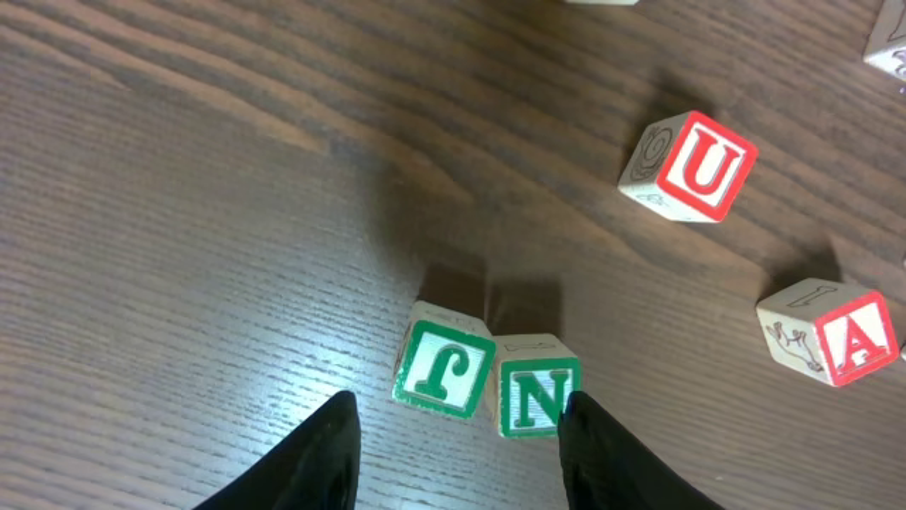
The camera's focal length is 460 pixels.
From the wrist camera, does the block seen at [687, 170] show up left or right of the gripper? right
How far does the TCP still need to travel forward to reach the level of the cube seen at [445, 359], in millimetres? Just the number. 56
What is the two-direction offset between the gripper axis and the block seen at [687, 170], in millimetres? right by 82, up by 28
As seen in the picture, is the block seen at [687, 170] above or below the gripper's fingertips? above
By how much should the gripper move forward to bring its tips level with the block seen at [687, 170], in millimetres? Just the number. 87
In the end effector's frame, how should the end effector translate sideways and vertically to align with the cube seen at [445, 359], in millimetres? left by 3, down by 29
